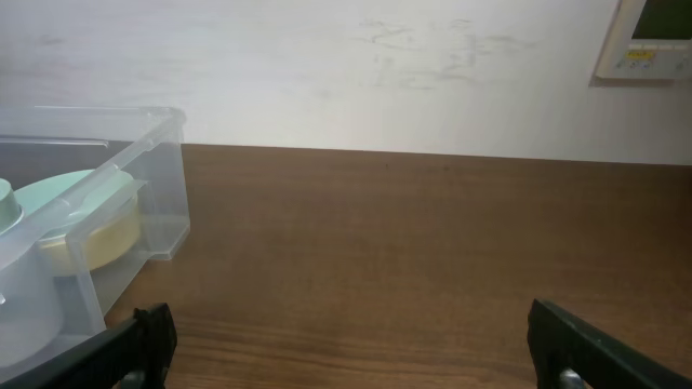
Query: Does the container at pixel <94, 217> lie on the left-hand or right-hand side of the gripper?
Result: Left.
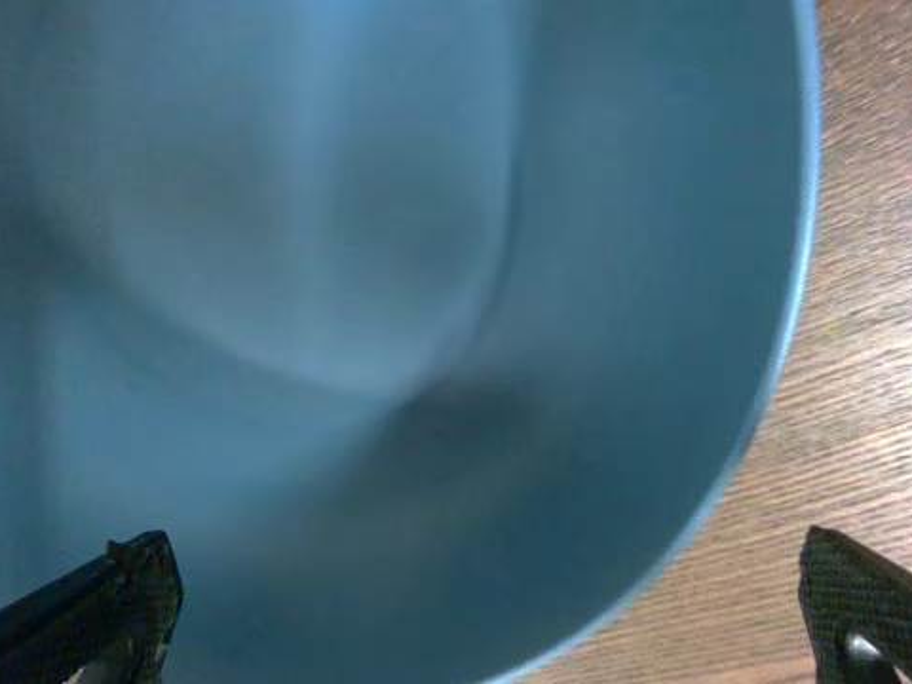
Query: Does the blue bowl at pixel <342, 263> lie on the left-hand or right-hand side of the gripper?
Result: Left.
